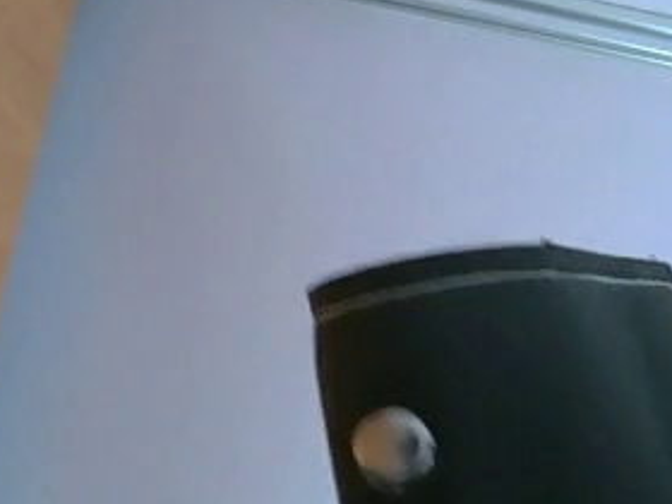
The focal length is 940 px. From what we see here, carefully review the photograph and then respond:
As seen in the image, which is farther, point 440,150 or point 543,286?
point 440,150

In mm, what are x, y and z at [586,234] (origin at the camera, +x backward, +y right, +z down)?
(-706, 192, -14)

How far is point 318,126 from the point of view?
2.348 ft

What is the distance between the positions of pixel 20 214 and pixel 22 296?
0.195 feet

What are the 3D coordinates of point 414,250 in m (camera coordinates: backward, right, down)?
(-0.704, 0.059, -0.001)

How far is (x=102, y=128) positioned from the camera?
0.711m

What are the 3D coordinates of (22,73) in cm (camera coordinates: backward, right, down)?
(-61.7, -19.8, -11.4)

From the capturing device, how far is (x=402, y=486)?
0.089 m

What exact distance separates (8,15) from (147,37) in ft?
0.515

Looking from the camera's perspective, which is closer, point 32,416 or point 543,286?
point 543,286

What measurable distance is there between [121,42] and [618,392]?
681 millimetres

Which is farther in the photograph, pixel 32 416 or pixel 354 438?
pixel 32 416

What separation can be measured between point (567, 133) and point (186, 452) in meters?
0.372

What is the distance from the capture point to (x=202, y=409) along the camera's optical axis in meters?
0.686

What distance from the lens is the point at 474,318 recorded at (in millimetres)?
90

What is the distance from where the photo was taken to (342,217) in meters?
0.706

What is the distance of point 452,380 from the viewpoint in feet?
0.291

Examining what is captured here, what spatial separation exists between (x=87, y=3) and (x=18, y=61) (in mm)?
138

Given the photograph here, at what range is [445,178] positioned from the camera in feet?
2.333

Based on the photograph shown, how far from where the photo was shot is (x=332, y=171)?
711 millimetres

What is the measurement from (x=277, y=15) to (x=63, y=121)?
0.177m
